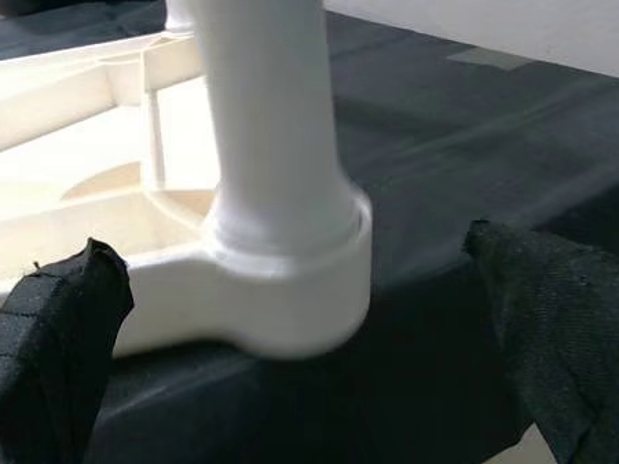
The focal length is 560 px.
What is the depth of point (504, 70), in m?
0.405
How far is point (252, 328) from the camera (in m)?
0.181
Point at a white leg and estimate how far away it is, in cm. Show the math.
Position in the image: (270, 153)
Opposite edges: (205, 67), (326, 51)
Apparent span = √((326 − 205)² + (67 − 51)²) = 122 px
True span ≈ 3.3 cm
Depth = focal length × true span ÷ apparent span = 560 × 3.3 ÷ 122 = 15.1 cm
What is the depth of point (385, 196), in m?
0.260
